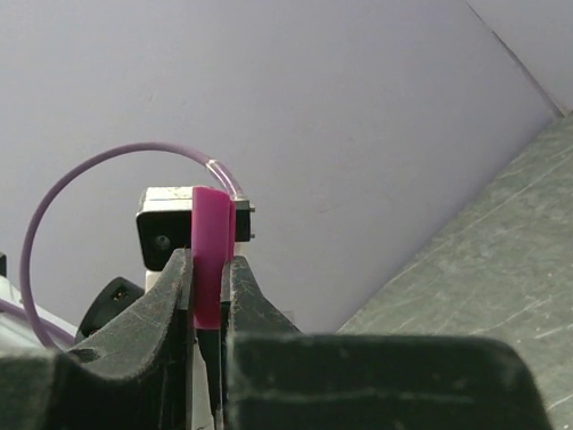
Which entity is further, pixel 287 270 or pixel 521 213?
pixel 287 270

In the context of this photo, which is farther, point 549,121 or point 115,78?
point 549,121

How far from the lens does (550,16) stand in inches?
27.64

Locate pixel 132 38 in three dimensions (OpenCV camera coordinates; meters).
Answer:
(-0.231, -0.264, 0.713)

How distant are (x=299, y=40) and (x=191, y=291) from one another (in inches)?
27.18

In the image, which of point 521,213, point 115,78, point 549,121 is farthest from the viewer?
point 549,121

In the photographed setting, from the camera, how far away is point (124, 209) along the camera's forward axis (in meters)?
0.730

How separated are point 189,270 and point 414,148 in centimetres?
72.0

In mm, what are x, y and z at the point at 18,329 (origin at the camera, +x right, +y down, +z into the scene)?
(-206, 88, 362)

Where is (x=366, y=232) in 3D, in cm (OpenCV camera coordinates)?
(12.3, 2.7, 80.1)

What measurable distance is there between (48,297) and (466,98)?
0.722 meters

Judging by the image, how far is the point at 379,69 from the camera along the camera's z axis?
78.3 cm

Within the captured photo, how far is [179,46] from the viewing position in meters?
0.726

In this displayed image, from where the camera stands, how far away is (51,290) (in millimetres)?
721

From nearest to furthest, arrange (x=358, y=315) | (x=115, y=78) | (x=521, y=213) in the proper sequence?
(x=521, y=213) < (x=115, y=78) < (x=358, y=315)

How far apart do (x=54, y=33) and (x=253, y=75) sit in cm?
30.3

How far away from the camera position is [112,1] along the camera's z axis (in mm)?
703

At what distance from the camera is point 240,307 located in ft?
0.328

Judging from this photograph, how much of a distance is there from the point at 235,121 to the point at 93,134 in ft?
0.702

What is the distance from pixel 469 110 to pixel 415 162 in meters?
0.122

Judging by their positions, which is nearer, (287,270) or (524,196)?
(524,196)

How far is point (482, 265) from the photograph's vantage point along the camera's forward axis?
2.111 ft

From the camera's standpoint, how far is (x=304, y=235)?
2.570ft
